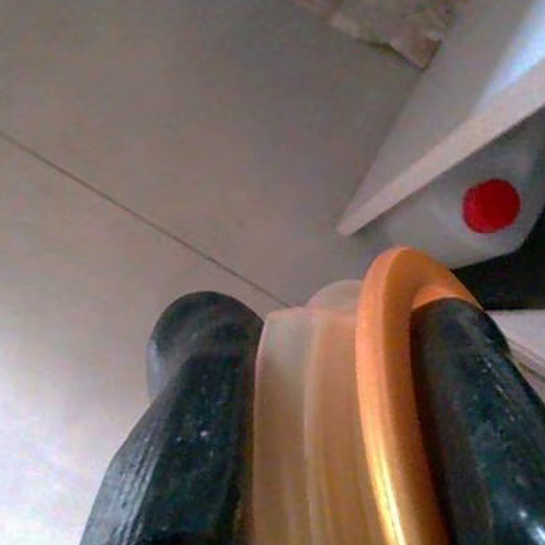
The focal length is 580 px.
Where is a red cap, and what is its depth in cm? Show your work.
Pixel: (488, 207)
Edge pixels: (462, 206), (520, 206)
Size in pixels = 520 - 462 = 58 px
Physical size ~ 4.6 cm
Distance = focal length * physical size / size in pixels = 580 * 4.6 / 58 = 46.0 cm
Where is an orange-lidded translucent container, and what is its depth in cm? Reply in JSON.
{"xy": [337, 443], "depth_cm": 7.5}
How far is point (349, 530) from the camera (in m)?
0.069
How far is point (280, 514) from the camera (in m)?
0.072
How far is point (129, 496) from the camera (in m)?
0.059
